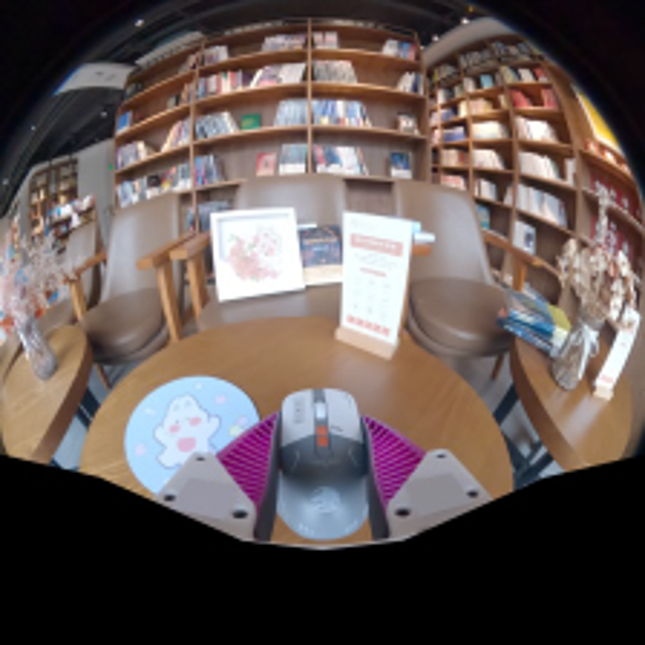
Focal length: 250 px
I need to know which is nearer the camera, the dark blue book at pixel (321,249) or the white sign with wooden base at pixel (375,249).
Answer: the white sign with wooden base
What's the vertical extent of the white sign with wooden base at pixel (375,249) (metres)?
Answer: roughly 0.205 meters
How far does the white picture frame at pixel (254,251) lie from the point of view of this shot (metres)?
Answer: roughly 0.776 meters
